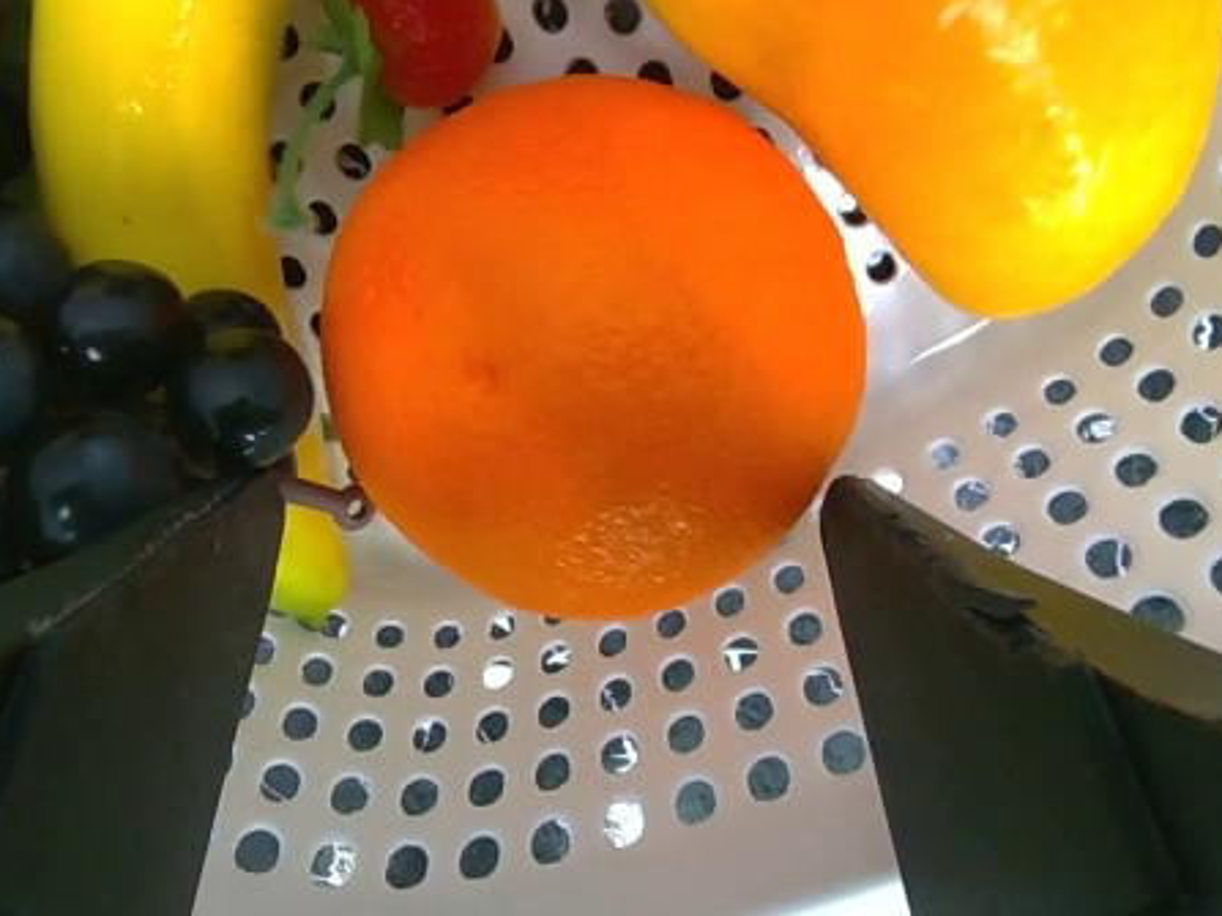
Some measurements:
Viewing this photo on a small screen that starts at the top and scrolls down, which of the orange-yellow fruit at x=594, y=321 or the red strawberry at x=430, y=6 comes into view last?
the orange-yellow fruit

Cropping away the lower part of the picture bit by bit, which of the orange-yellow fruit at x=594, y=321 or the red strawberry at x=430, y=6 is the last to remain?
the red strawberry

